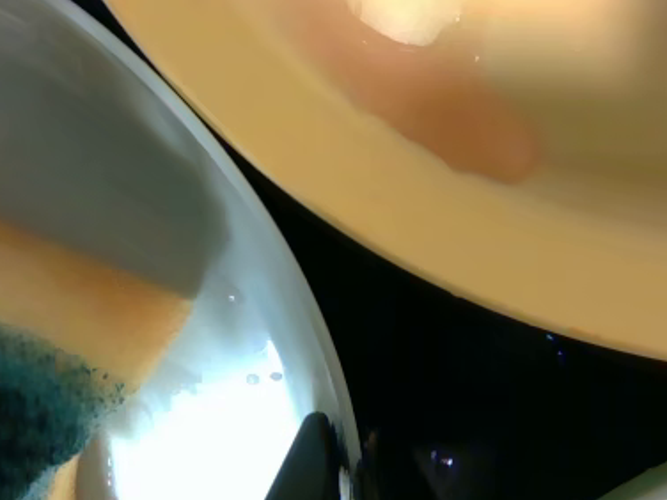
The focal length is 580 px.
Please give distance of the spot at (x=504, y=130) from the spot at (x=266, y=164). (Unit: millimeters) approx. 33 mm
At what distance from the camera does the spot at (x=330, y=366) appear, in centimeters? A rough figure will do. approx. 9 cm
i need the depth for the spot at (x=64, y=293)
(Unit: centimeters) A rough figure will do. approx. 10 cm
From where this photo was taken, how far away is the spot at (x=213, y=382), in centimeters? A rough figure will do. approx. 10 cm
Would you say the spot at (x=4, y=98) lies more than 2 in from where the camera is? yep
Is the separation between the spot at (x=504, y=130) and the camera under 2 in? nope
